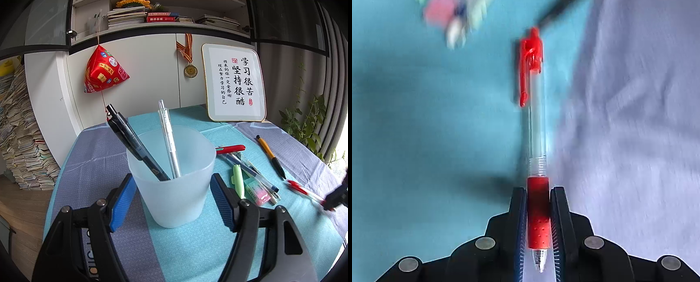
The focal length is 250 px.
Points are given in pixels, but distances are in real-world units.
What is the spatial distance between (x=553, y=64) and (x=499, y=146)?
0.06 meters

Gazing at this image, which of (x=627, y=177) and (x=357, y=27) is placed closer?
(x=627, y=177)

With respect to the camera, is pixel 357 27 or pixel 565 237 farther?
pixel 357 27

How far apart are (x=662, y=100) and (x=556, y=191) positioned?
3.48 inches

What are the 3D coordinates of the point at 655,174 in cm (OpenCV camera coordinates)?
(7.4, 2.0, 13.0)

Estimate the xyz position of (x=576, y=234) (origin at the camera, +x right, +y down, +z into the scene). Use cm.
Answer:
(1.7, 3.2, 8.2)

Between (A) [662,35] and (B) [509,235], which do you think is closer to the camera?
(B) [509,235]

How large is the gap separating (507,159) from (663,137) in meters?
0.09

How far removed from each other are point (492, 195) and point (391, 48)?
0.12m

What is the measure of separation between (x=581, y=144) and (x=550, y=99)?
31mm

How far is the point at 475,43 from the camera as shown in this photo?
0.481 feet

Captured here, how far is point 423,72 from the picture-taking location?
0.14 meters

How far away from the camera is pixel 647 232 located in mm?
126

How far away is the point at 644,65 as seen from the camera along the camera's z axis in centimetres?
14.0

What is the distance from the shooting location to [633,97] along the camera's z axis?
0.14 m

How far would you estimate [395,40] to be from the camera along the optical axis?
0.492 ft

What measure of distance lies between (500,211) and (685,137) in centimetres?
11.7

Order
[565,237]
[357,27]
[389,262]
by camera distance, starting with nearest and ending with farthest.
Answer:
[565,237]
[389,262]
[357,27]

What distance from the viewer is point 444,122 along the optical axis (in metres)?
0.14

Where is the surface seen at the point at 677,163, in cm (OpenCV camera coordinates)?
(9.0, 1.4, 13.0)

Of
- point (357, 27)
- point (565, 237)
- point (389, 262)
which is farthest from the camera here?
point (357, 27)

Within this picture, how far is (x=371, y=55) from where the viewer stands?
14.9 cm

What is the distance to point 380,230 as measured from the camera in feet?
0.43
